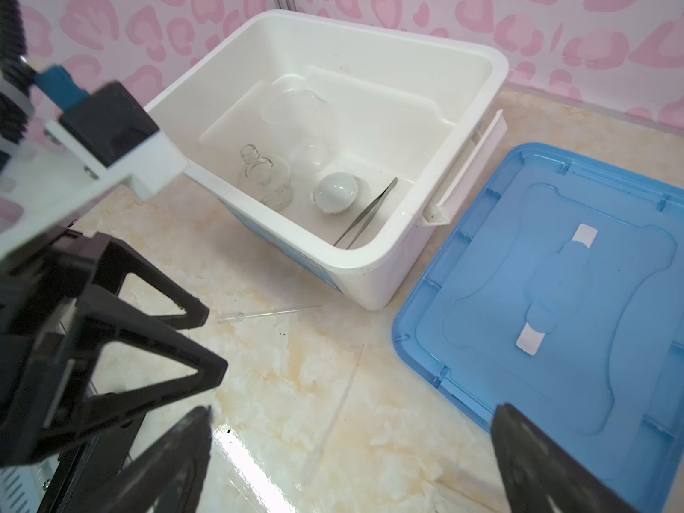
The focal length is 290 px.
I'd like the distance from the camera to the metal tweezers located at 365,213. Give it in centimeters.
roughly 40.2 centimeters
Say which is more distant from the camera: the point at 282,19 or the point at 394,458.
the point at 282,19
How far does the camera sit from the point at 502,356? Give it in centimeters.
roughly 28.7 centimeters
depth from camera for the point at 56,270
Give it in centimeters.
roughly 14.5 centimeters
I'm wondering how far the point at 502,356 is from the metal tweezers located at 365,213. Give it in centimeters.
roughly 23.0 centimeters
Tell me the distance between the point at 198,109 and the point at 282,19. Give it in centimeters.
roughly 14.9 centimeters
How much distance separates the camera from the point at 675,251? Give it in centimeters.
roughly 29.5 centimeters
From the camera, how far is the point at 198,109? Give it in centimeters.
roughly 35.0 centimeters
